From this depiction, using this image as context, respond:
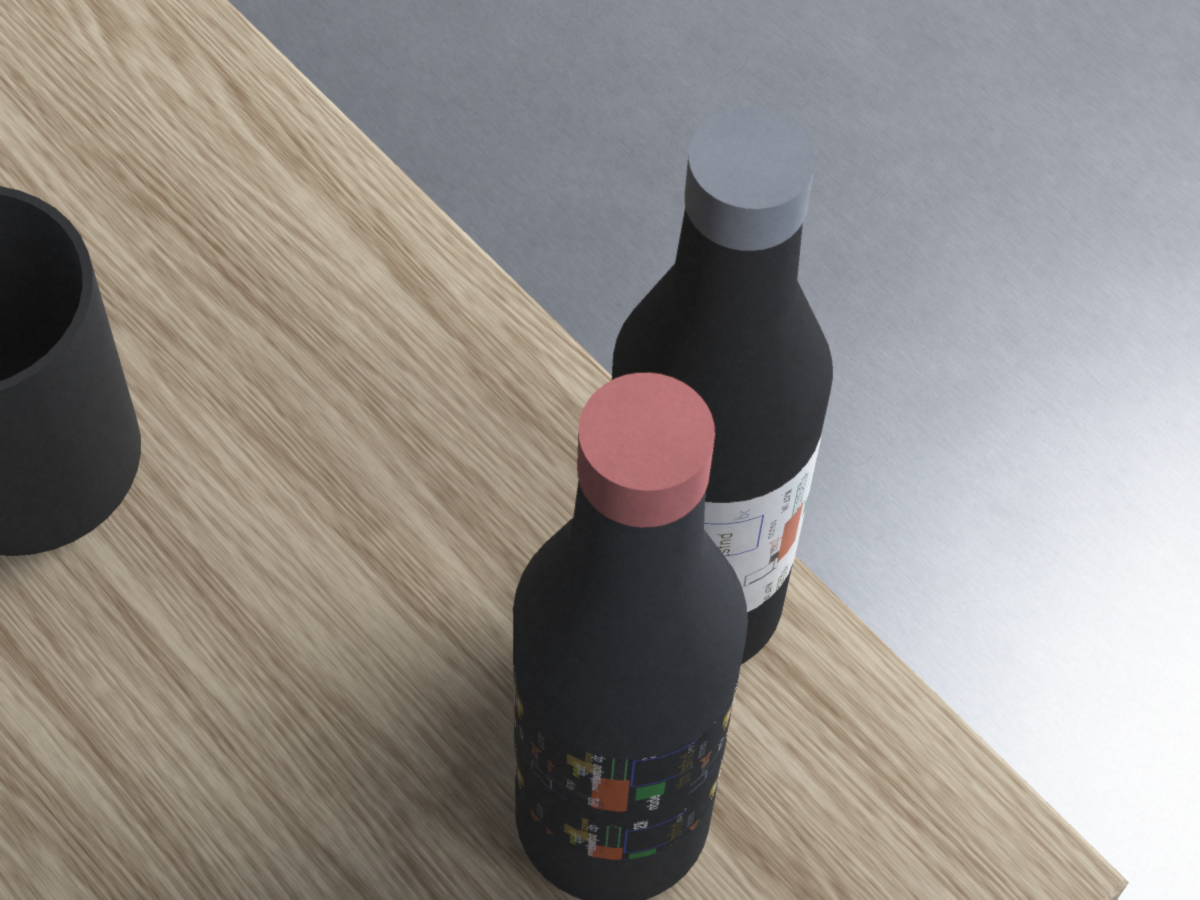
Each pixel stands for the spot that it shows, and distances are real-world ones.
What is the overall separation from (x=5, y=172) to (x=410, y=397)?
17.4 cm

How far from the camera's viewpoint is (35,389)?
26.28 inches

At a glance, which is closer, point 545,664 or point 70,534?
point 545,664

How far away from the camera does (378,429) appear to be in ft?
2.521

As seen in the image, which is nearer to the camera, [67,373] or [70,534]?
[67,373]

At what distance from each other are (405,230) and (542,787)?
0.252 meters

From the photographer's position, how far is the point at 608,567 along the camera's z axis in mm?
531

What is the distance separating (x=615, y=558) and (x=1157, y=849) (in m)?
1.028

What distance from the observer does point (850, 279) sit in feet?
5.501

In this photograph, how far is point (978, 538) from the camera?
157.3cm

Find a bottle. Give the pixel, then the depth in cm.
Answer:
(626, 653), 55.3 cm

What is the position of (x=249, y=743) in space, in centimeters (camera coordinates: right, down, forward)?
(-10.9, 9.1, 71.1)

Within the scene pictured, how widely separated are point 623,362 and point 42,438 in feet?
0.625

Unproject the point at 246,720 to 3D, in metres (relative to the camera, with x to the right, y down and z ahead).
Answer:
(-0.110, 0.084, 0.715)

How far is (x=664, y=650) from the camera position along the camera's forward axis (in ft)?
1.817

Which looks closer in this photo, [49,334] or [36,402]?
[36,402]

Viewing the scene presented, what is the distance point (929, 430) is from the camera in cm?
161.4

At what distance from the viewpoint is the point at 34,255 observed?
71.9cm
